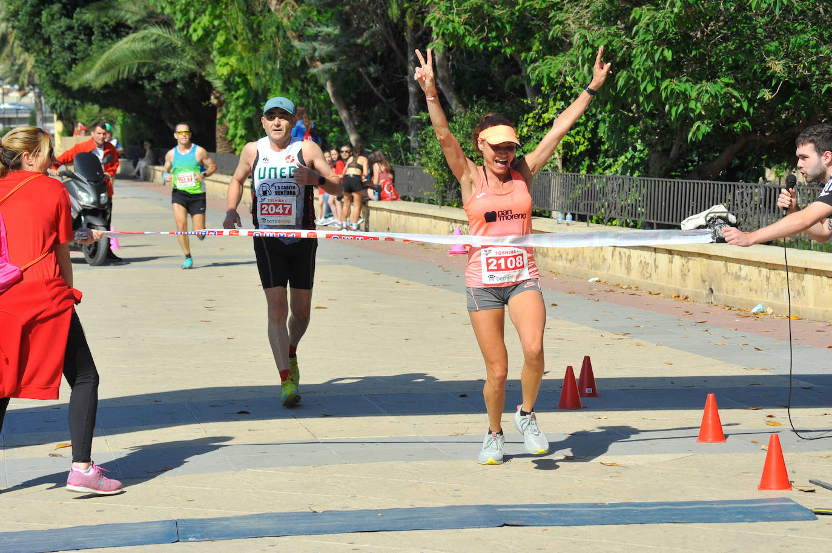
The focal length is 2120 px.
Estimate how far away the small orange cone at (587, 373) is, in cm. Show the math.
Opposite edges: (584, 356), (593, 396)
Actual size: about 27.7 cm
Apparent size = sqrt((593 - 584)^2 + (396 - 356)^2) = 41 px
Distance from the camera = focal length * actual size / apparent size = 2120 * 27.7 / 41 = 1432.3 cm
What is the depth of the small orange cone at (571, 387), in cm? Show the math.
Opposite edges: (571, 366), (561, 409)
Actual size: about 28.1 cm
Apparent size = sqrt((571 - 561)^2 + (409 - 366)^2) = 44 px
Distance from the camera = focal length * actual size / apparent size = 2120 * 28.1 / 44 = 1353.9 cm
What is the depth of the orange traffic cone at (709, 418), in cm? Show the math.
Opposite edges: (711, 393), (711, 442)
Actual size: about 27.3 cm
Apparent size = 442 - 393 = 49 px
Distance from the camera = focal length * actual size / apparent size = 2120 * 27.3 / 49 = 1181.1 cm
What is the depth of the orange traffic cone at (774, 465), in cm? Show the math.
Opposite edges: (774, 433), (774, 490)
Actual size: about 26.7 cm
Apparent size = 490 - 433 = 57 px
Distance from the camera = focal length * actual size / apparent size = 2120 * 26.7 / 57 = 993.1 cm
